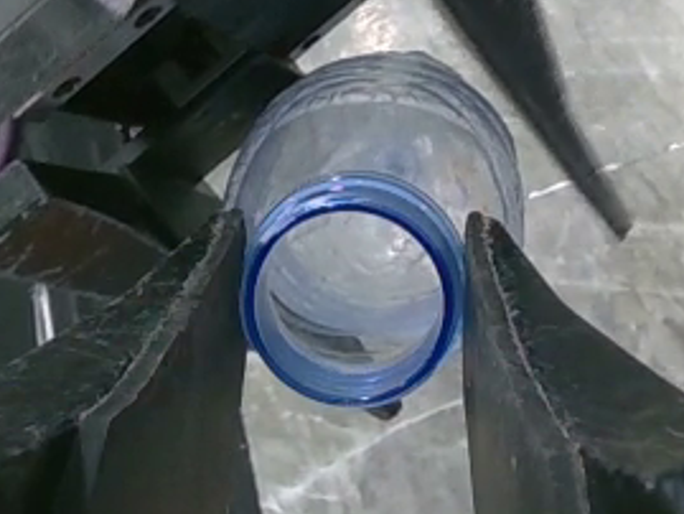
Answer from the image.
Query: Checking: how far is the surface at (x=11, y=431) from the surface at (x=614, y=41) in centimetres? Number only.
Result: 42.6
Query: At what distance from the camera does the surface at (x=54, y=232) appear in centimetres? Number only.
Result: 18.4
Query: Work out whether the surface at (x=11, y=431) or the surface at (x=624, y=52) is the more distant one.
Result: surface at (x=624, y=52)
